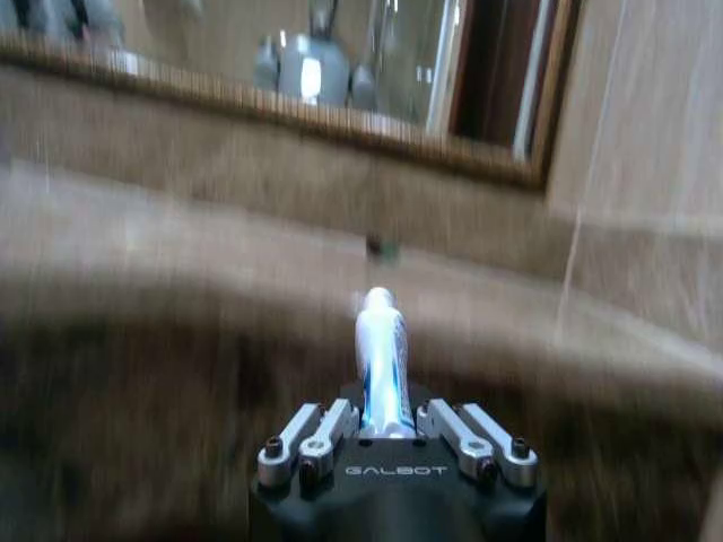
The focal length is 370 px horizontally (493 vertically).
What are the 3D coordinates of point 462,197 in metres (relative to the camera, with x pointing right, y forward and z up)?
(0.169, 0.629, 0.104)

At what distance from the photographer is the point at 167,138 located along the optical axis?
0.60 m

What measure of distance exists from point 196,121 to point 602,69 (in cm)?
69.7

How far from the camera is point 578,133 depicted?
0.66 meters

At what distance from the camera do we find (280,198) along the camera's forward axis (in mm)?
615

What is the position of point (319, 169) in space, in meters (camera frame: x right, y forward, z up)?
(-0.074, 0.612, 0.135)

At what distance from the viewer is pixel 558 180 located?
670 millimetres

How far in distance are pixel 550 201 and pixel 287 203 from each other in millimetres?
470

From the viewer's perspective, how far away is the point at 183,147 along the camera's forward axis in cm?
59.8

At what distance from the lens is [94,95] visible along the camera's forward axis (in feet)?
1.90

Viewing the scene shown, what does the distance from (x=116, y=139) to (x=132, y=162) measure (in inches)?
1.40

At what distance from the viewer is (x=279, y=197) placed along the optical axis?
615 mm

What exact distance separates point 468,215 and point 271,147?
0.34m

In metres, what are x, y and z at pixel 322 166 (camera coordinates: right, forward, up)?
(-0.068, 0.609, 0.139)

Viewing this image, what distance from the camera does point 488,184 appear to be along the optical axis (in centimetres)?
63.3

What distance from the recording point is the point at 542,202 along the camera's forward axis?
666 mm

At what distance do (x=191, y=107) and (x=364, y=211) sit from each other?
1.002 ft

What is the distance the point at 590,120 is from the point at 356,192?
1.434ft
